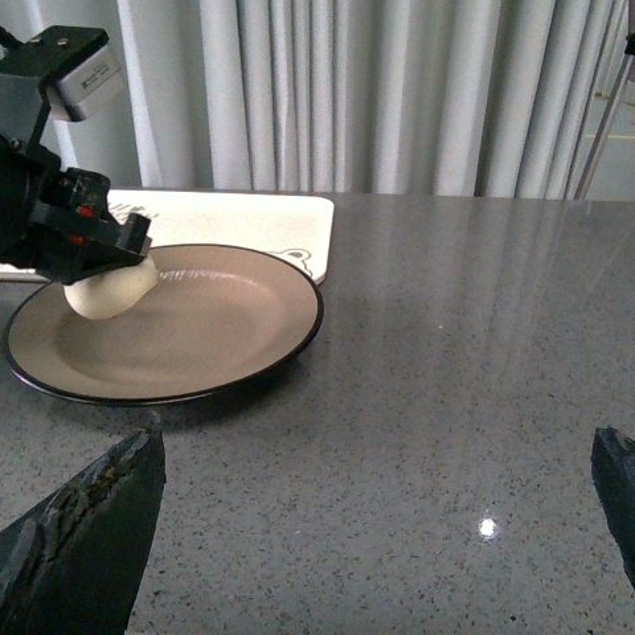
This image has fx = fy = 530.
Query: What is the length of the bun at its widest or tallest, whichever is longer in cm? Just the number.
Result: 5.9
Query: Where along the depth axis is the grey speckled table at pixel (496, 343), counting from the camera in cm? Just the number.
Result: 44.4
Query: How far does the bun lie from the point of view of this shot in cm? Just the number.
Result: 35.2
